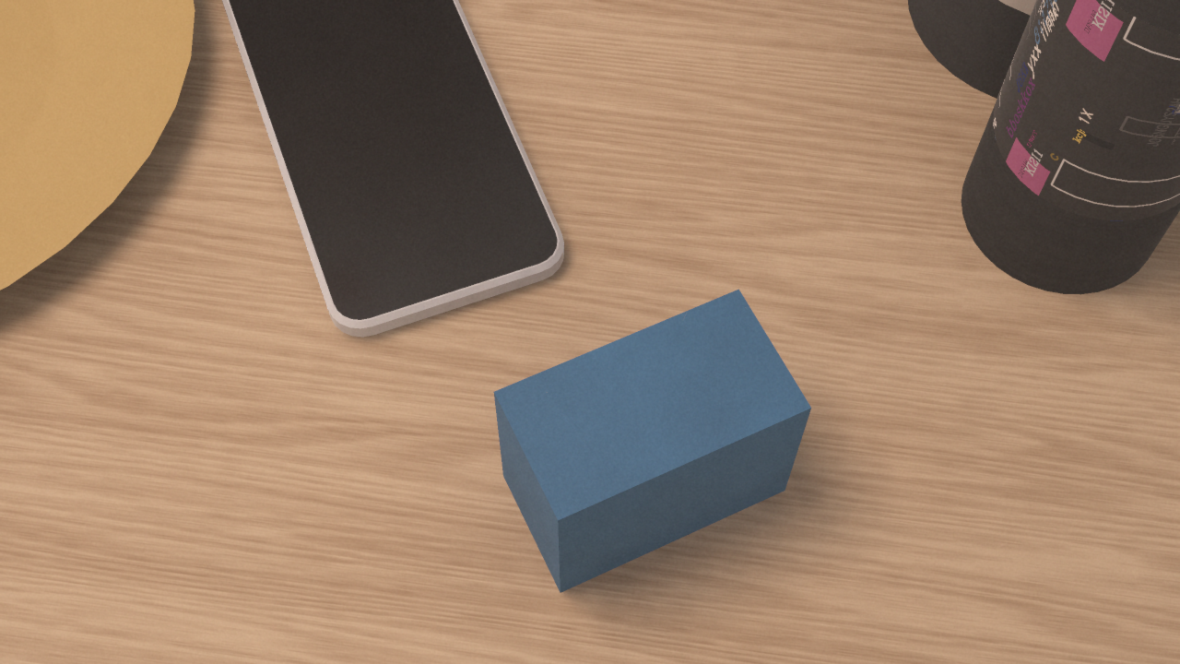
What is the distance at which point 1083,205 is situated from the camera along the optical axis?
0.397 m

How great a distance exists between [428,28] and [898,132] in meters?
0.155

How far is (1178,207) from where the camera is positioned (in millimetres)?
408

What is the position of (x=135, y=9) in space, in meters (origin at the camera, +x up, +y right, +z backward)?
(0.104, -0.146, -0.469)

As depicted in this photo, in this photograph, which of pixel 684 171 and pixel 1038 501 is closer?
pixel 1038 501

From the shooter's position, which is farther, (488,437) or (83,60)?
(83,60)

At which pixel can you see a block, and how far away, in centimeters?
[650,438], 35.4 centimeters

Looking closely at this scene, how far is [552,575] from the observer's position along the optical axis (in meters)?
0.389

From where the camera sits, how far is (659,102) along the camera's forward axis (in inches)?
18.44

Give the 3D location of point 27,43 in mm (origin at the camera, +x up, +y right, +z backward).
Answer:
(93, -183, -473)

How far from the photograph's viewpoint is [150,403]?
1.363ft

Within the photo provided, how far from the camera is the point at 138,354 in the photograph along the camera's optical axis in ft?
1.387

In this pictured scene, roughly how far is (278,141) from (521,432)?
0.491 ft

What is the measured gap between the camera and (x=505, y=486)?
0.404m

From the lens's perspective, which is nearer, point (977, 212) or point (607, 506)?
point (607, 506)

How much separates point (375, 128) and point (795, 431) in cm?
17.0

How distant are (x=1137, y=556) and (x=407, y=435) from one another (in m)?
0.203

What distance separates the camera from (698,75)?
474 millimetres
